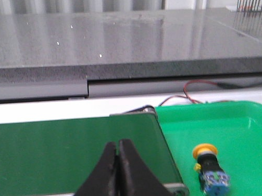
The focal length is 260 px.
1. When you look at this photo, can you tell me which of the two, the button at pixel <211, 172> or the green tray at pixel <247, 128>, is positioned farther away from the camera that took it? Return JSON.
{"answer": "green tray"}
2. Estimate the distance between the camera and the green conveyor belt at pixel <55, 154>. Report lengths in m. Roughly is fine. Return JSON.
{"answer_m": 0.35}
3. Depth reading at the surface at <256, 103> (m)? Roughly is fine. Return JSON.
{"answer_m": 0.54}
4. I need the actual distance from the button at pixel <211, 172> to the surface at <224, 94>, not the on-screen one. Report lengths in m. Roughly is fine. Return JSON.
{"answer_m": 0.31}
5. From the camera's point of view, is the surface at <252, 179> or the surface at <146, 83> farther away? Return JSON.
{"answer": "surface at <146, 83>"}
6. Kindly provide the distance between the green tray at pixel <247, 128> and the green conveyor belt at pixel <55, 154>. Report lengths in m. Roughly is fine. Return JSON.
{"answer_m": 0.37}
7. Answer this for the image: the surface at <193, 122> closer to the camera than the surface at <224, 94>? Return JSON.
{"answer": true}
